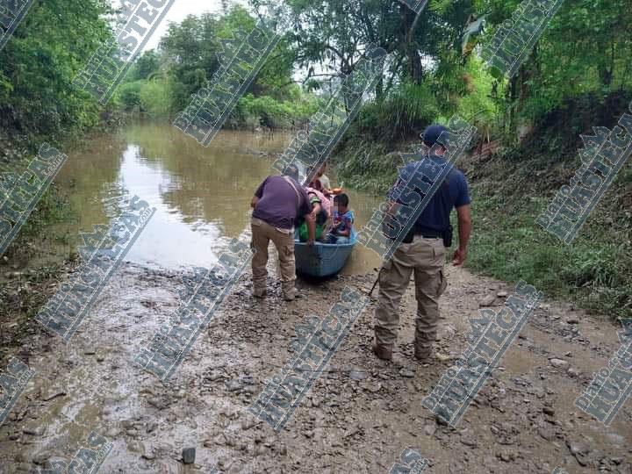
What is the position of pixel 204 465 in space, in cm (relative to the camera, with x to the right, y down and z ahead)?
(-75, 155, 313)

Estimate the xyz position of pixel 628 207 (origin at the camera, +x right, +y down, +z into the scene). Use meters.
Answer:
(4.58, -0.43, 6.79)

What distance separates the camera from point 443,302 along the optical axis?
622 centimetres

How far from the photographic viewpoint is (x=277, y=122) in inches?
1302

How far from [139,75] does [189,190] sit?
55027 mm

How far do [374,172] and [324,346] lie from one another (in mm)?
9639

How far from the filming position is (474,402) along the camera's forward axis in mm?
3977

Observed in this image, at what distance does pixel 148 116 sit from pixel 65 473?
160ft

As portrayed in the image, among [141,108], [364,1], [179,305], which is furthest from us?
[141,108]

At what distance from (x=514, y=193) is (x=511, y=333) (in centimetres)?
460

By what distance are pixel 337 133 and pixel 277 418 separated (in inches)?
552

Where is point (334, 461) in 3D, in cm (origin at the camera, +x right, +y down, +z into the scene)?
(13, 158, 325)

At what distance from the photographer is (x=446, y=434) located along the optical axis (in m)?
3.57

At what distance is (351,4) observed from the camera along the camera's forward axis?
15477mm

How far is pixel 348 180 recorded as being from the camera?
1434 centimetres

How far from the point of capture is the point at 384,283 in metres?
4.28

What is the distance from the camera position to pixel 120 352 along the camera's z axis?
14.7 feet

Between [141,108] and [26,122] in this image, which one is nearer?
[26,122]

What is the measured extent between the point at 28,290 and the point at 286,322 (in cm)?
314

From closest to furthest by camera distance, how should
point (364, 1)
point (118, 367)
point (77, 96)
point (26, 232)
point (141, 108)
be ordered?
point (118, 367)
point (26, 232)
point (77, 96)
point (364, 1)
point (141, 108)

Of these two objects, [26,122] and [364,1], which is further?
[364,1]

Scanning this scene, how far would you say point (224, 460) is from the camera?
319 cm

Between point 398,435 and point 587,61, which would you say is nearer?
point 398,435
